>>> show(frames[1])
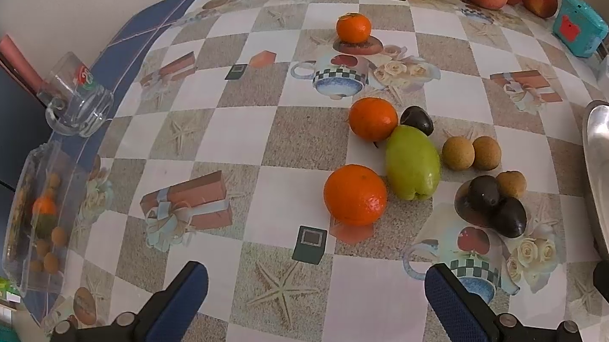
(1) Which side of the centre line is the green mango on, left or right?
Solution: right
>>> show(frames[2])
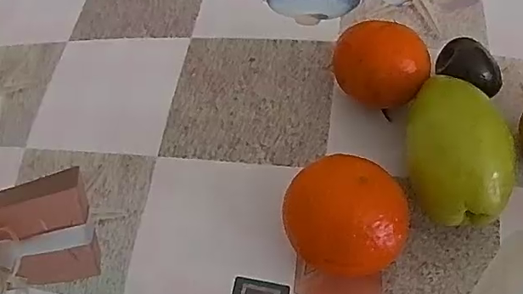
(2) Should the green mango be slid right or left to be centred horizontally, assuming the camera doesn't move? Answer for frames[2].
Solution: left
